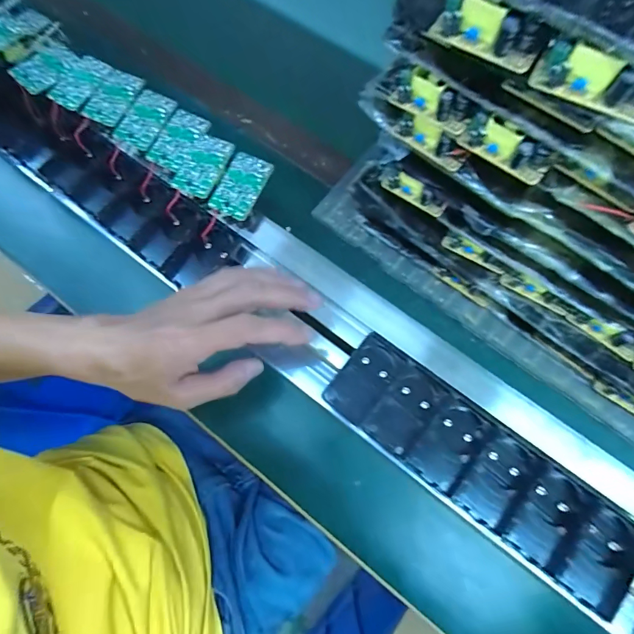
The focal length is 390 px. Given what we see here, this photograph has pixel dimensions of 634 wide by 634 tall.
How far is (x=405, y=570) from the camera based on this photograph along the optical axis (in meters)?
0.367

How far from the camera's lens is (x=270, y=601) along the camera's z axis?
1.519ft

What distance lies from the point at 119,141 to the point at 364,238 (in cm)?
27.2

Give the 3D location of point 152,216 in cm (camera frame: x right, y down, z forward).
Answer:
(-16.2, -9.9, 38.7)

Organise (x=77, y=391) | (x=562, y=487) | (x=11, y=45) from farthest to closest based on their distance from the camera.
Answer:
(x=77, y=391) → (x=11, y=45) → (x=562, y=487)

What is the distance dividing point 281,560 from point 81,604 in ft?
0.681

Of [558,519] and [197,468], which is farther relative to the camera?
[197,468]

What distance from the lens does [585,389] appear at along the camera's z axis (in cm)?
37.6

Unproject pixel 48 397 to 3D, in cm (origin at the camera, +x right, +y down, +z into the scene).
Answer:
(-39.7, 11.9, 58.1)

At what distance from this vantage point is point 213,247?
38.7 cm

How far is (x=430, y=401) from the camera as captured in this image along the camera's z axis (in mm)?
336

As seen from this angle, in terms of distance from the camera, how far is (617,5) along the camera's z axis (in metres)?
0.201

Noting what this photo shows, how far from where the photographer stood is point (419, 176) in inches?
14.07

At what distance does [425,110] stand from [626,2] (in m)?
0.123

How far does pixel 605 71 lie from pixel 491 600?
0.409m

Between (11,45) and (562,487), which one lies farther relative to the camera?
(11,45)

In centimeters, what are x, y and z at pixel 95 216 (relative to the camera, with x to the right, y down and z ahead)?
(-21.5, -9.7, 38.2)

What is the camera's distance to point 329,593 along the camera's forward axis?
97.1cm

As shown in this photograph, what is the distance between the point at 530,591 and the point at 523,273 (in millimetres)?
277

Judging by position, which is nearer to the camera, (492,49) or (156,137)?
(492,49)

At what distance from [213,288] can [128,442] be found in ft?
1.018

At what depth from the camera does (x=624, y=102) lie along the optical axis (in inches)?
8.59

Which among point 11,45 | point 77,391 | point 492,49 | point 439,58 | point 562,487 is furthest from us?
point 77,391
